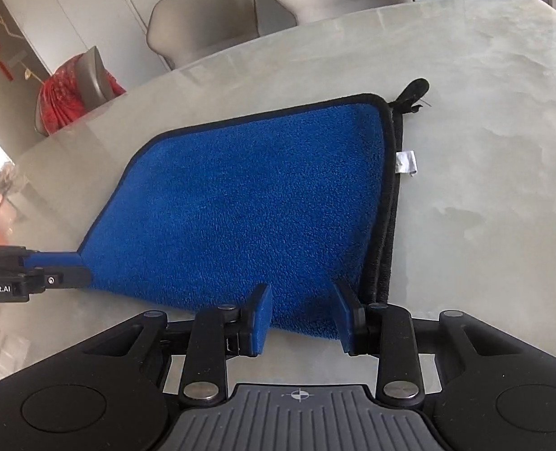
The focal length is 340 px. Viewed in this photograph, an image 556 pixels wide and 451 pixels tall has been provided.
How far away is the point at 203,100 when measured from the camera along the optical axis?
41.3 cm

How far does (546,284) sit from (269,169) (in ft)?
0.637

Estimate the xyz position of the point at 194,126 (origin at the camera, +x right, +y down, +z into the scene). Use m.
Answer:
(-0.087, -0.101, 0.331)

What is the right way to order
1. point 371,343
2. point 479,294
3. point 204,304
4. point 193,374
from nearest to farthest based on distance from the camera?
point 193,374, point 371,343, point 479,294, point 204,304

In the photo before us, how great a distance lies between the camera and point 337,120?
0.245 meters

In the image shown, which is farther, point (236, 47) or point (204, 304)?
point (236, 47)

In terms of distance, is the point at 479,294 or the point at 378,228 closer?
the point at 479,294

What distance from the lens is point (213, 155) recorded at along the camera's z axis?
28.4 cm

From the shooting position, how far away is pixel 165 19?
979 millimetres

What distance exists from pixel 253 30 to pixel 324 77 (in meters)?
0.776

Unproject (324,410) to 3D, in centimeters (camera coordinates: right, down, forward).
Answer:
(0.8, 3.3, 5.3)

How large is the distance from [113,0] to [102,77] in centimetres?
48.3

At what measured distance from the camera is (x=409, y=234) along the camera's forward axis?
0.177 meters

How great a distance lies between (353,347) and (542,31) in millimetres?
403

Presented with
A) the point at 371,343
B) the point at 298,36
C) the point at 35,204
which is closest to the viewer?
the point at 371,343

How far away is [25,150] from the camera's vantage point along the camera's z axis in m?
2.348

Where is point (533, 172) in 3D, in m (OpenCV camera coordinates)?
(0.156, -0.032, 0.162)

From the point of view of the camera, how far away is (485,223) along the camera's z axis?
0.159 meters

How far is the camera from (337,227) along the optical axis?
19.0cm

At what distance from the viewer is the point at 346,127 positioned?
0.775ft

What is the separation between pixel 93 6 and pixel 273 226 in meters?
1.589

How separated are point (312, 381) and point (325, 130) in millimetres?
176

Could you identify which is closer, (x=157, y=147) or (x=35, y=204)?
(x=157, y=147)
